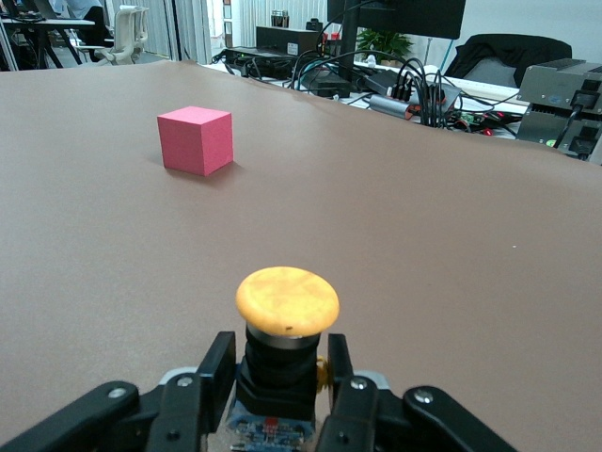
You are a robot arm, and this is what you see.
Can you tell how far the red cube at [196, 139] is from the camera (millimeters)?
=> Looks like 390 millimeters.
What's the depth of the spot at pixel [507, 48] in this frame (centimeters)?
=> 173.3 centimeters or so.
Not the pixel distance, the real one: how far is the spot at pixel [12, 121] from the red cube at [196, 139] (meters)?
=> 0.370 meters
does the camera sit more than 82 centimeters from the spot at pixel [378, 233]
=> no
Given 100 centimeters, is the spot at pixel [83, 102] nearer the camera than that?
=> yes
